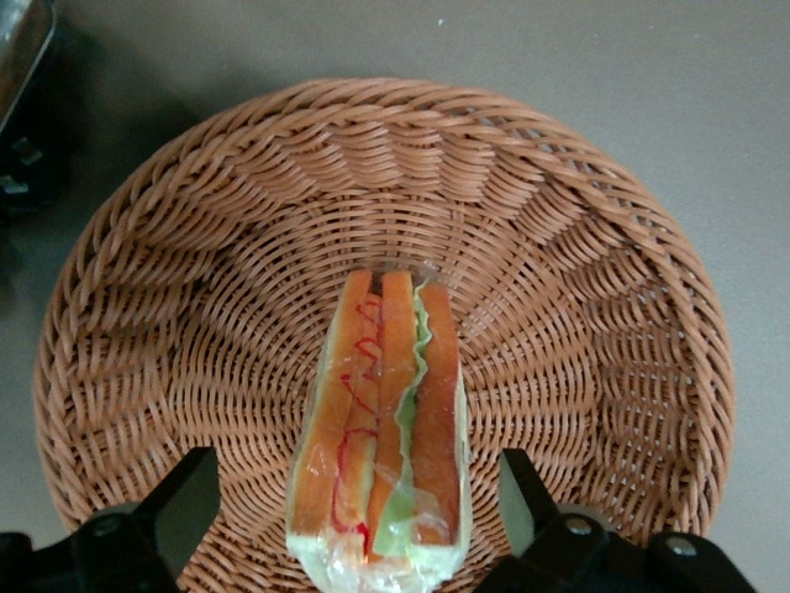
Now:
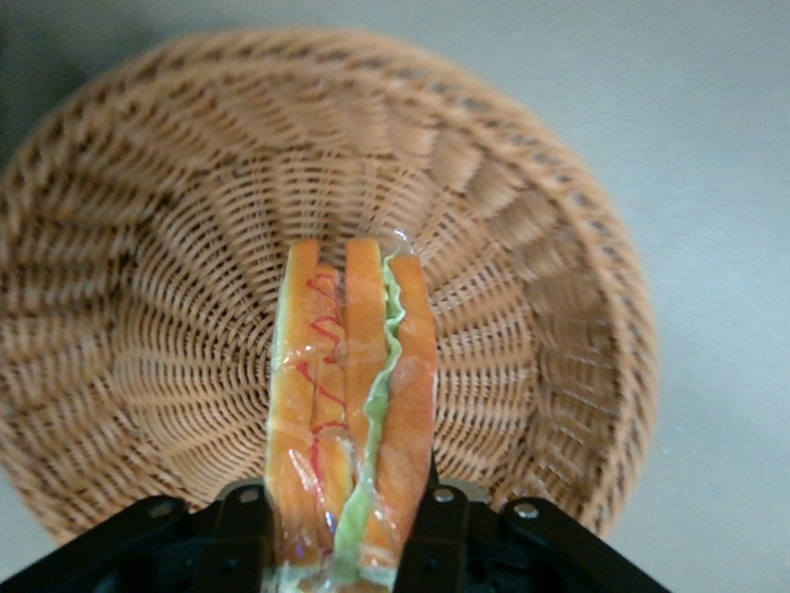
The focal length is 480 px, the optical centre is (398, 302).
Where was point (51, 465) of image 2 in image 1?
[102, 493]
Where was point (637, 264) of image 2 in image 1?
[723, 327]
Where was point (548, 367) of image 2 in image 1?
[610, 416]
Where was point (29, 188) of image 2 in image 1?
[136, 212]
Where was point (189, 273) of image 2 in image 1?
[265, 304]
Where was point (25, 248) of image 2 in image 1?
[116, 270]
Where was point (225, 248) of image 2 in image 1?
[305, 282]
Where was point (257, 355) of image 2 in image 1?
hidden
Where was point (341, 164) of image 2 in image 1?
[429, 208]
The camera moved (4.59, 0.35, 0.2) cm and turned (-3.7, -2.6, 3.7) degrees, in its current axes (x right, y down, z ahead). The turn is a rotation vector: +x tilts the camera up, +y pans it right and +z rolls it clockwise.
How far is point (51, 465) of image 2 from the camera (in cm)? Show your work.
Match in image 1: (102, 493)
Lens distortion: small
Corrected for the turn = (102, 493) rotated by (3.7, 2.6, -3.7) degrees = (149, 471)
Shift in x = 149 − 51 = 98 px
Pixels from centre = 149 − 398 = -249 px
Depth = (focal length × move right − pixels from centre × move ahead) ÷ shift = (480 × 4.59 − (-249) × 0.2) ÷ 98 = (2203.2 − (-49.8)) ÷ 98 = 2253 ÷ 98 = 23.0 cm
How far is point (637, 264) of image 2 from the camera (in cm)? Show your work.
Match in image 1: (723, 327)
Lens distortion: small
Corrected for the turn = (723, 327) rotated by (3.7, 2.6, -3.7) degrees = (756, 274)
Shift in x = 756 − 637 = 119 px
Pixels from centre = 756 − 398 = 358 px
Depth = (focal length × move right − pixels from centre × move ahead) ÷ shift = (480 × 4.59 − 358 × 0.2) ÷ 119 = (2203.2 − 71.6) ÷ 119 = 2131.6 ÷ 119 = 17.9 cm
